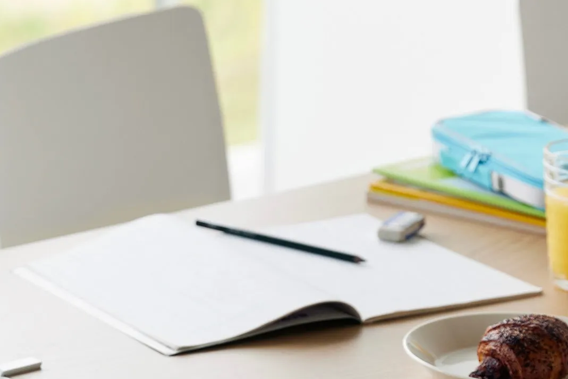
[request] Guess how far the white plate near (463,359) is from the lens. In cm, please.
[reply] roughly 161.0 cm
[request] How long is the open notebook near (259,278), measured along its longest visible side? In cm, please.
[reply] roughly 38.1 cm
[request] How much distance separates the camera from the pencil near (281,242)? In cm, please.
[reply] roughly 181.0 cm
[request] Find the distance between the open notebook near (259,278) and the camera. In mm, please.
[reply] roughly 1715 mm
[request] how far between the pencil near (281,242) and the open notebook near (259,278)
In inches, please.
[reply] roughly 4.1 in
